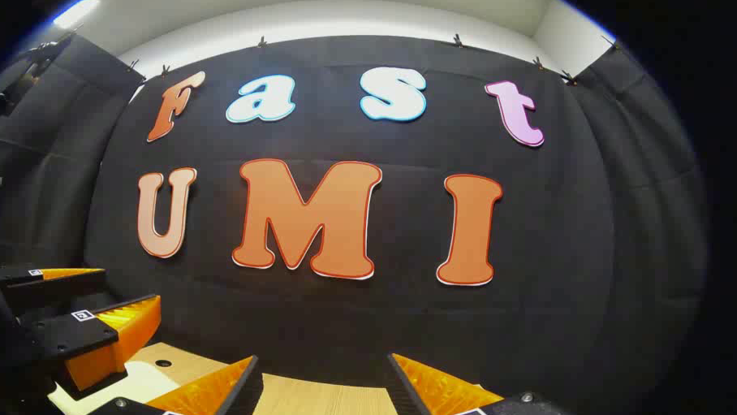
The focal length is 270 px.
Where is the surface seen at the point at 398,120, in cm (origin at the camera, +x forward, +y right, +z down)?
(64.8, 8.7, -25.7)

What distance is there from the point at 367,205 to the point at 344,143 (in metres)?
0.187

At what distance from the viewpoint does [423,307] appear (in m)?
0.580

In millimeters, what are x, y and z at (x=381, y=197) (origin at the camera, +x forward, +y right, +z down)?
(608, 32, -26)

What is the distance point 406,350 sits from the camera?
0.573 m

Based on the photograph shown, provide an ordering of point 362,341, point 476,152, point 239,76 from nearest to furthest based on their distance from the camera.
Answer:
1. point 362,341
2. point 476,152
3. point 239,76

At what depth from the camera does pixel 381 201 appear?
0.607 m

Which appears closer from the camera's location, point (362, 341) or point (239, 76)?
point (362, 341)

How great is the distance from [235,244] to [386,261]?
379 millimetres

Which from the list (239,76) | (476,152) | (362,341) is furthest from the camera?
(239,76)

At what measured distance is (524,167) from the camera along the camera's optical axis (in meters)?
0.628

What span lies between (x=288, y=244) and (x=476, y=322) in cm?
53.3

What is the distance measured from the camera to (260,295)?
0.579 m

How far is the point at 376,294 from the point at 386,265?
8.0 cm

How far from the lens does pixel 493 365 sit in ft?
1.857

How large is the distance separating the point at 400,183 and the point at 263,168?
0.343 meters

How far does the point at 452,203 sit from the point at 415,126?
0.780 feet

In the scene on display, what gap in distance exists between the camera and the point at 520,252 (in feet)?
1.966

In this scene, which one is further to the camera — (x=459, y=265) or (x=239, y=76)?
(x=239, y=76)

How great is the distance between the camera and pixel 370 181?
2.013ft

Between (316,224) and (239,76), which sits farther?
(239,76)

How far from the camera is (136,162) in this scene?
0.649 metres

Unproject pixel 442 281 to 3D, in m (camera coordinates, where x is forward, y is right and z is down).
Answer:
(0.585, 0.183, 0.191)
